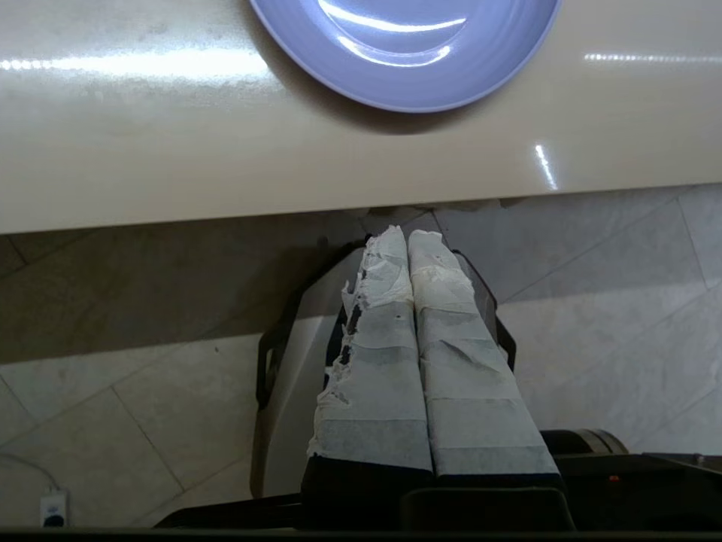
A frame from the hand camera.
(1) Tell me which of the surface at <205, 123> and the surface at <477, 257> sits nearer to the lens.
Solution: surface at <205, 123>
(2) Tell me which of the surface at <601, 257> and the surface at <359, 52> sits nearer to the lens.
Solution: surface at <359, 52>
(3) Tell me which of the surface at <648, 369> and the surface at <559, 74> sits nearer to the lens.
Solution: surface at <559, 74>
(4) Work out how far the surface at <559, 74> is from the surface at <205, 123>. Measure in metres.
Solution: 0.230
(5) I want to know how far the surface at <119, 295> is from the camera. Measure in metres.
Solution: 1.102
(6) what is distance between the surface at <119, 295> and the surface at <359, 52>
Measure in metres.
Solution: 0.999
